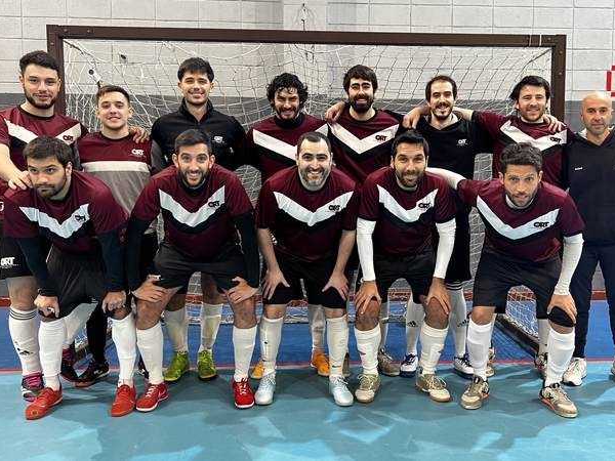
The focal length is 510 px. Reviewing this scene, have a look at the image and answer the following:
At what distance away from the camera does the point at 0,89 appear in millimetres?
5783

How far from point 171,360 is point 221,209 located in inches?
58.6

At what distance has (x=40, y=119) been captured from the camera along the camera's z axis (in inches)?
133

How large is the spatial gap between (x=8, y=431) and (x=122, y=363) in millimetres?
645

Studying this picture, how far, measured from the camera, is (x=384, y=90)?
5.58 metres

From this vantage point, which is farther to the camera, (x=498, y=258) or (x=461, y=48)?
(x=461, y=48)

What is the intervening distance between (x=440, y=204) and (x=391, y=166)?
0.40 m

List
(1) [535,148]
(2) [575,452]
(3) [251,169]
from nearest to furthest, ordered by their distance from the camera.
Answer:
(2) [575,452]
(1) [535,148]
(3) [251,169]

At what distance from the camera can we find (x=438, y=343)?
3.22 metres

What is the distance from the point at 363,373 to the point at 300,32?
2.48m

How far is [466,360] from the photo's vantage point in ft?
11.7

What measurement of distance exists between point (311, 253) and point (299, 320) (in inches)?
75.3

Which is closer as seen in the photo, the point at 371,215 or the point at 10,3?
the point at 371,215

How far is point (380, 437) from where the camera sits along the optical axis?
2.68 m

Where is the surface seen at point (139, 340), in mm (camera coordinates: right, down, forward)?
(-1018, 673, 3217)

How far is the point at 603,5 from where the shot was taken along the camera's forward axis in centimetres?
564

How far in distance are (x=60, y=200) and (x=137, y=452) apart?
1.42 m

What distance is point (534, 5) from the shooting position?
5.69m

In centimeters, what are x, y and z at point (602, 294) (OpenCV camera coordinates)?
(333, 72, 561)

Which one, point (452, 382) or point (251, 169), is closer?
point (452, 382)

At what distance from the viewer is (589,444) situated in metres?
2.57

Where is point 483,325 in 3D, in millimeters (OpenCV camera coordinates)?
(1075, 580, 3082)

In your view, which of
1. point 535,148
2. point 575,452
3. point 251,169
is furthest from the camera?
point 251,169
